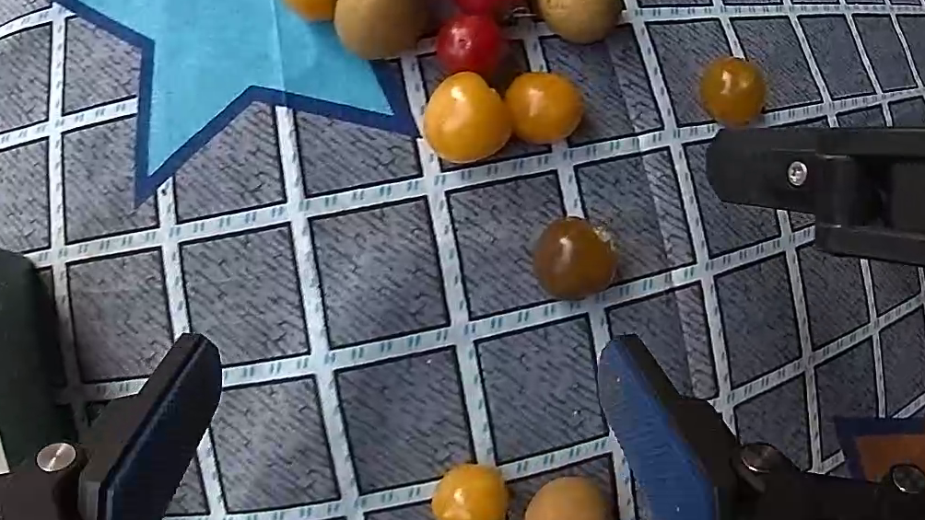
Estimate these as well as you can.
What is the true 3D distance from the brown fruit at <384, 5> to the blue star at <195, 1> in millimeters? Roughly is fine. Around 70 mm
Tell me how wide the yellow-orange tomato at <466, 121> is. In millimeters, please. Roughly is fine. Around 23 mm
The blue star at <195, 1> and the yellow-orange tomato at <466, 121>: which of them is farther from the lens? The blue star
